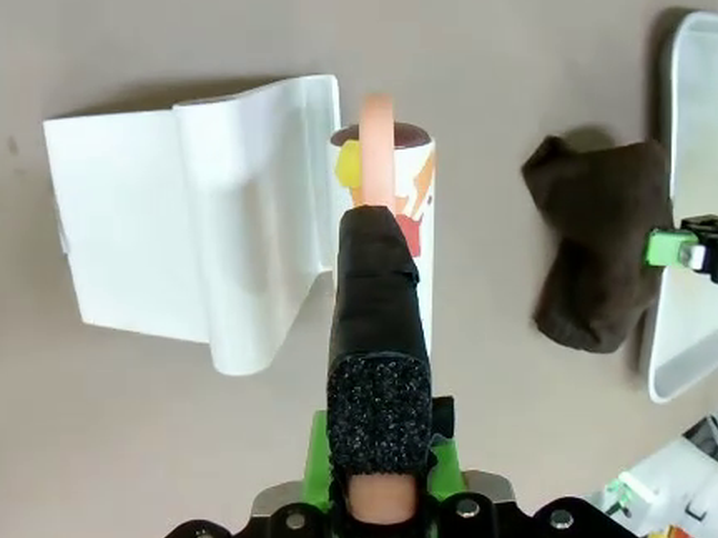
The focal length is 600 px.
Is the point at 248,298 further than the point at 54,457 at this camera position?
No

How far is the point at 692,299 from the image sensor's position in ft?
1.811

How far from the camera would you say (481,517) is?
101mm

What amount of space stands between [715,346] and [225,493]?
54.2cm

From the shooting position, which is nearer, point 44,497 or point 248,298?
point 248,298

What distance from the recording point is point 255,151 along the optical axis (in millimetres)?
216

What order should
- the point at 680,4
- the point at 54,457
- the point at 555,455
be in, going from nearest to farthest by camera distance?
the point at 54,457 < the point at 680,4 < the point at 555,455

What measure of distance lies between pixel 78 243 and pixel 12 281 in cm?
4.1

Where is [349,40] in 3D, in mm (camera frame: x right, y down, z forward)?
(-4, -122, 306)

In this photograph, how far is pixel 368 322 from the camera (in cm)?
11.6

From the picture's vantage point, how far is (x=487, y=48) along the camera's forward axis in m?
0.349

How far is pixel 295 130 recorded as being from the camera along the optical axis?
0.273 m

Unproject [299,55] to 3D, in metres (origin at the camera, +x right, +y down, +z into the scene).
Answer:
(-0.030, -0.110, 0.296)

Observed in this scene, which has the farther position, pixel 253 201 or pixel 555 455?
pixel 555 455

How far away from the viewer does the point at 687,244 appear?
0.368 metres

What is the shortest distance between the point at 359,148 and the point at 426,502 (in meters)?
0.119

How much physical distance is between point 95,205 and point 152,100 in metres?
0.058

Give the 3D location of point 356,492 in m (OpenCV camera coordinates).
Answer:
(0.000, 0.042, 0.108)

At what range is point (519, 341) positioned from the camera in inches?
17.22

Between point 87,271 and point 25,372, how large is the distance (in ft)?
0.224

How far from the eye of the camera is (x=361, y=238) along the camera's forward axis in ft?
0.511

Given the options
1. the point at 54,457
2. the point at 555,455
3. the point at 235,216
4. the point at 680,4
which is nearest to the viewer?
the point at 235,216

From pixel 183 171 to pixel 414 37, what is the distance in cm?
17.6
